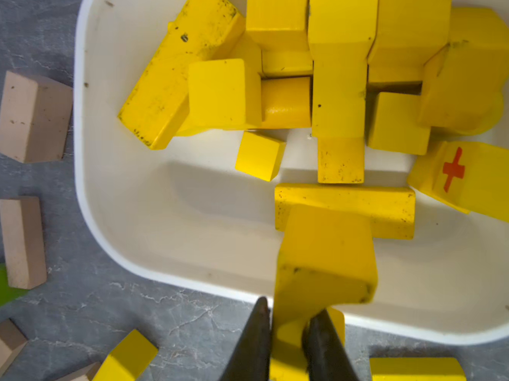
**Question:** If a marble started at the piled yellow building blocks seen at (342, 5) and rolled straight toward the right edge of the photo, would it cross the photo's centre line? Answer in JSON.
**Answer:** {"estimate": "no"}

**Question:** Where should a highlight box go to cover the white tray seen at (81, 123), left or right? Answer in JSON.
**Answer:** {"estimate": "left"}

